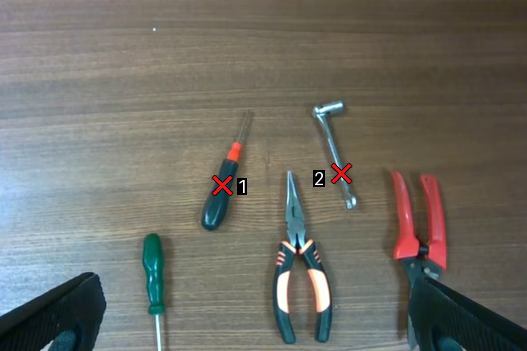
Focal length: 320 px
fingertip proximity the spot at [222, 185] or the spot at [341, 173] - The spot at [222, 185].
